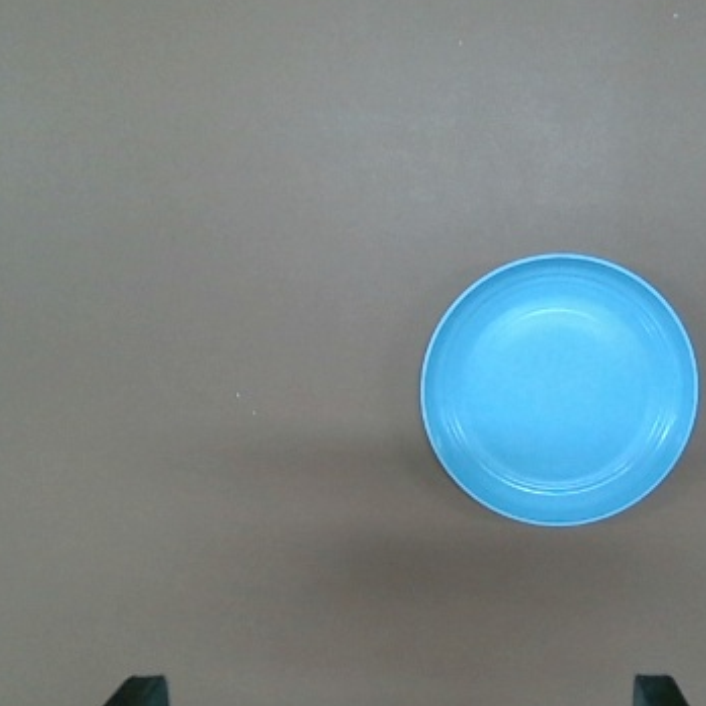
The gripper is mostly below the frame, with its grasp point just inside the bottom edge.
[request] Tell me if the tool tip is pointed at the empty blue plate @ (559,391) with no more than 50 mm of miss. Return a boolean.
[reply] false
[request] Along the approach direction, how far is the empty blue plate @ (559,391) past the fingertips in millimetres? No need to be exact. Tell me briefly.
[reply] Estimated 418 mm.
